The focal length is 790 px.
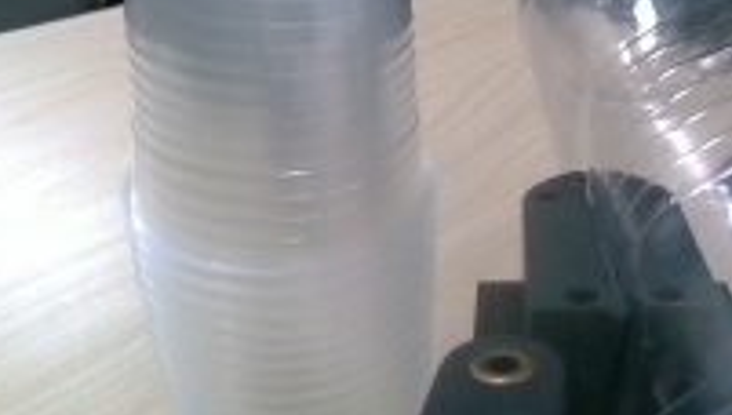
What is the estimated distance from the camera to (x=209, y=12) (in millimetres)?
147

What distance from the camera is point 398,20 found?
6.47 inches

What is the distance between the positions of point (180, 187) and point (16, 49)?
0.37 meters

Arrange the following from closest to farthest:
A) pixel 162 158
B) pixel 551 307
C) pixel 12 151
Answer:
pixel 551 307
pixel 162 158
pixel 12 151

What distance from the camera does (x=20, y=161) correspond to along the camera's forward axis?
383mm

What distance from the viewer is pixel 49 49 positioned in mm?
489

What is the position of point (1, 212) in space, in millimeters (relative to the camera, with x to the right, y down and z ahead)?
(-142, 2, 348)

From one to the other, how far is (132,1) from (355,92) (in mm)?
43

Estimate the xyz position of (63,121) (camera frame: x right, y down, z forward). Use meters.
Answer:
(-0.142, -0.042, 0.413)

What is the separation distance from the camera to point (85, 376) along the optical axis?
271 millimetres

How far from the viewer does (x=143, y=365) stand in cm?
27.4

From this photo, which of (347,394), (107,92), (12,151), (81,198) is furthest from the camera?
(107,92)

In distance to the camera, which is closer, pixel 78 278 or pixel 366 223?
pixel 366 223

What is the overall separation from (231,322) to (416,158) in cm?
5.4

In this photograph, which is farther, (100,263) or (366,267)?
(100,263)

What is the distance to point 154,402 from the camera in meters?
0.26

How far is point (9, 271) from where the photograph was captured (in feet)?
1.04

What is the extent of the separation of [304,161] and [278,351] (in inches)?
1.83

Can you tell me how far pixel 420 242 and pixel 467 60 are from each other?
31.1 centimetres

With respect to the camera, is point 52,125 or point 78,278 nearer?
point 78,278

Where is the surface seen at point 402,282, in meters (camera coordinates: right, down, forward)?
(0.009, 0.017, 0.188)

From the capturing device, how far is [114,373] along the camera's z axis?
0.891ft

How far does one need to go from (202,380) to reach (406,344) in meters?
0.05
